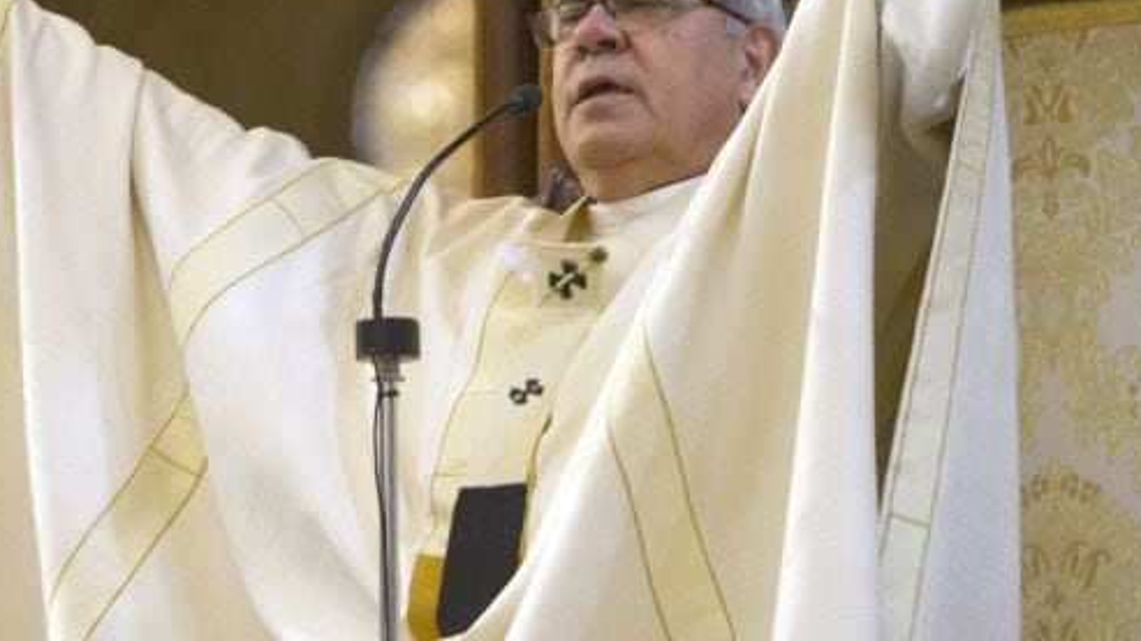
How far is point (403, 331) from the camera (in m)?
7.67
